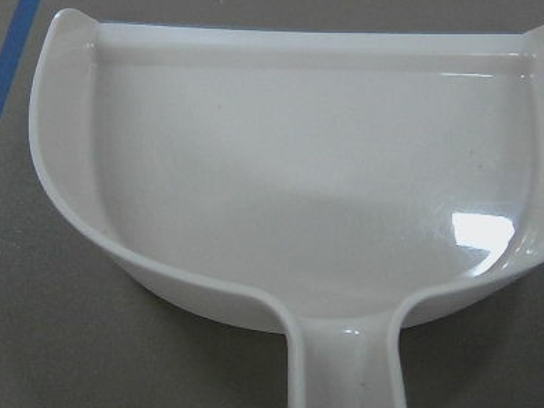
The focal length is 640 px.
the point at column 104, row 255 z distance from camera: 25.9 cm
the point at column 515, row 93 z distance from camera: 29.6 cm
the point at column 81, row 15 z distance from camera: 31.3 cm
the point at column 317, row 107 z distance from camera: 29.0 cm
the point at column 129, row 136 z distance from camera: 28.1 cm
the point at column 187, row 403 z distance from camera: 23.2 cm
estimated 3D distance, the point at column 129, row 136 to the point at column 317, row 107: 8.4 cm
